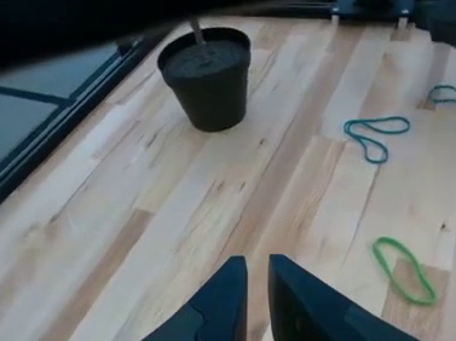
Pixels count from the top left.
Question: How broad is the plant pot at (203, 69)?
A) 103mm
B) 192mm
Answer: A

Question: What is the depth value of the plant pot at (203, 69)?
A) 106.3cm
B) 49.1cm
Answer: B

